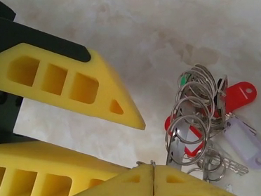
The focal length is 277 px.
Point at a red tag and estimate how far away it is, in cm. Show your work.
Location: (241, 93)
Edge pixels: (233, 85), (244, 106)
Apparent span = √((244 - 233)² + (106 - 85)²) = 24 px
Actual span ≈ 2.1 cm
Distance from the camera = focal length · actual span / apparent span = 277 · 2.1 / 24 = 24.2 cm
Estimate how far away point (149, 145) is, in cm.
27.2
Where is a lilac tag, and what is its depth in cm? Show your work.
Location: (248, 146)
Edge pixels: (235, 151), (257, 133)
Apparent span = √((257 - 235)² + (151 - 133)²) = 28 px
Actual span ≈ 2.5 cm
Distance from the camera = focal length · actual span / apparent span = 277 · 2.5 / 28 = 24.7 cm
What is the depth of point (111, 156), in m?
0.280
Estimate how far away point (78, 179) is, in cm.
10.4
